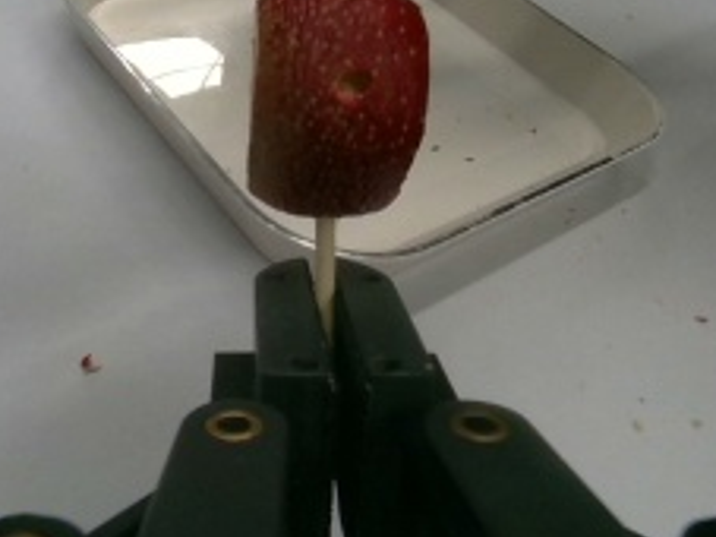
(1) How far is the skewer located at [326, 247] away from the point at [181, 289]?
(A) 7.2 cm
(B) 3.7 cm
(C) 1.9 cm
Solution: A
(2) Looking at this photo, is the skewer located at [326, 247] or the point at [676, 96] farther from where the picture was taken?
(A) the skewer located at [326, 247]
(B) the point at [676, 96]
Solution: B
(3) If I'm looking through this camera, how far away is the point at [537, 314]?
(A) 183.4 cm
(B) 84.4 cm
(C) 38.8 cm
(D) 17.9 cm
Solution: D
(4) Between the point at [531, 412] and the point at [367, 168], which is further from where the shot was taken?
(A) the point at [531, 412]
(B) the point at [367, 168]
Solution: A
